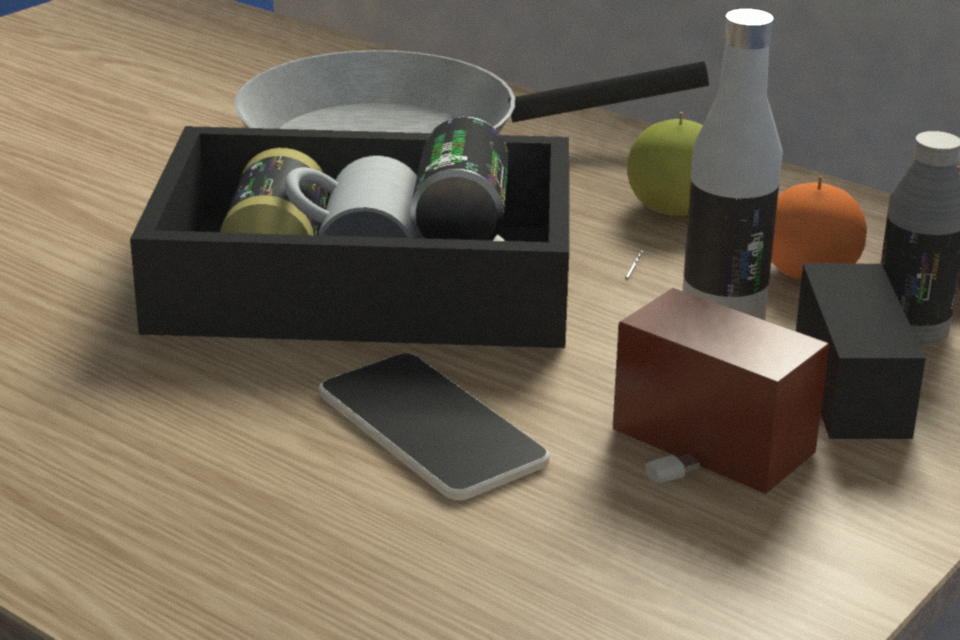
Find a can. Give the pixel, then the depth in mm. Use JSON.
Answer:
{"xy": [461, 182], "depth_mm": 1242}

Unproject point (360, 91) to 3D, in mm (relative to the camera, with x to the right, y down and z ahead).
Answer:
(-109, -209, 1622)

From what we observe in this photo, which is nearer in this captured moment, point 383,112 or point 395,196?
point 395,196

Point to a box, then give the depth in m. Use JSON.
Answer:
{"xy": [719, 388], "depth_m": 1.076}

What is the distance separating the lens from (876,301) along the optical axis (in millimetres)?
1178

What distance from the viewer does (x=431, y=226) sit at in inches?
49.49

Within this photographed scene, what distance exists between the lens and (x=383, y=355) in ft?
4.027

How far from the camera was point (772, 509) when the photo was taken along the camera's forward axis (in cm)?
107.0

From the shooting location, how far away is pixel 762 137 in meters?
1.177

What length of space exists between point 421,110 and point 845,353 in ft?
1.988

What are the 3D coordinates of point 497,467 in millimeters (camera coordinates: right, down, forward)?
(11, 91, 1092)

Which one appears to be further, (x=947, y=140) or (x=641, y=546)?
(x=947, y=140)

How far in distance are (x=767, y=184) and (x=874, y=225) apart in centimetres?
26.1

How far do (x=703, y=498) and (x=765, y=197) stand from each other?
229 millimetres

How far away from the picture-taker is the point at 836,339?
3.715 feet

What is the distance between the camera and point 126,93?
1.647m

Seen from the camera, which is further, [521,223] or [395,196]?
[521,223]

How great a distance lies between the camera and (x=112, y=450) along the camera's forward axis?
1.118 meters

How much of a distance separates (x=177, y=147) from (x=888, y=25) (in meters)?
0.700
